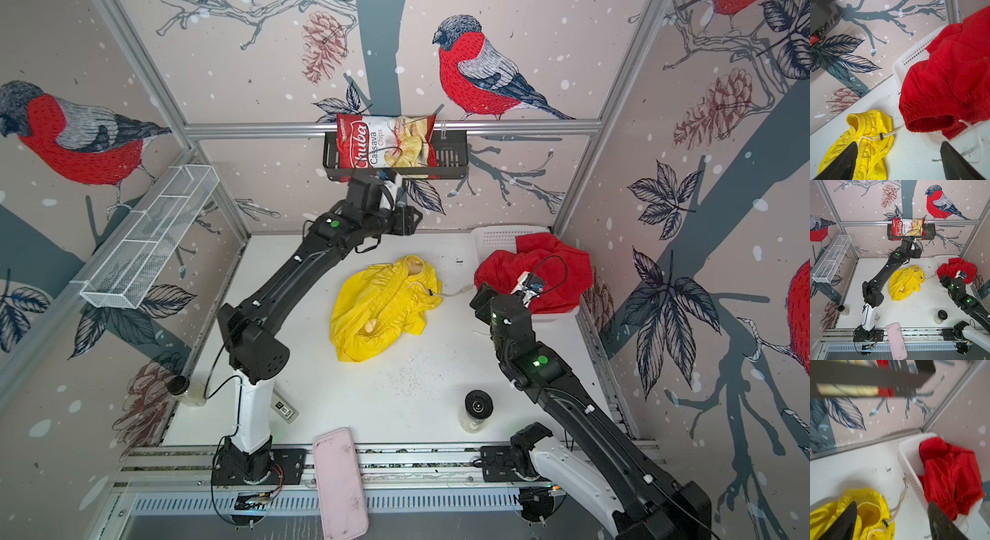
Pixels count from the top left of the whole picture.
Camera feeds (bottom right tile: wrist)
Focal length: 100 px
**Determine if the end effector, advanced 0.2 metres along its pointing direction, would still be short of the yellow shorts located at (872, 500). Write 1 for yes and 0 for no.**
0

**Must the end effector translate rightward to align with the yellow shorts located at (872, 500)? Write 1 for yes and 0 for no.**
0

